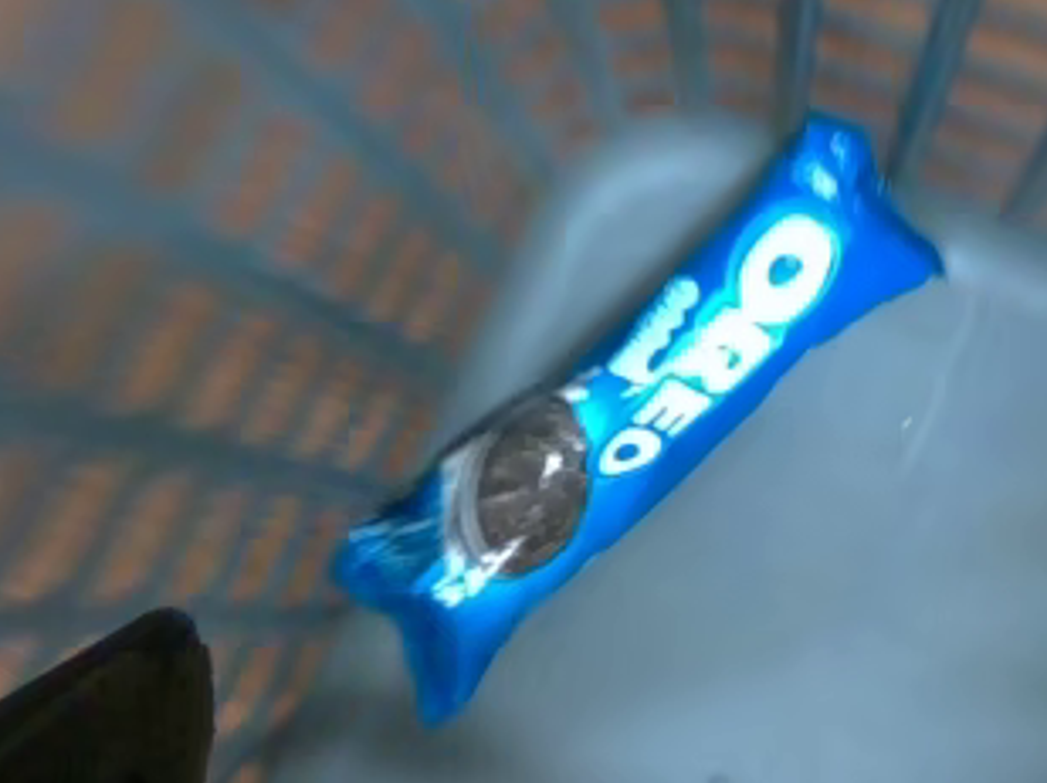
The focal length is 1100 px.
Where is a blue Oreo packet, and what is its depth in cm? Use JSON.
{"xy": [533, 489], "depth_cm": 29.0}
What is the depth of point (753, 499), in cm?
32.0
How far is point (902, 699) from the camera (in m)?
0.306
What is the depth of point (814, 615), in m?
0.312
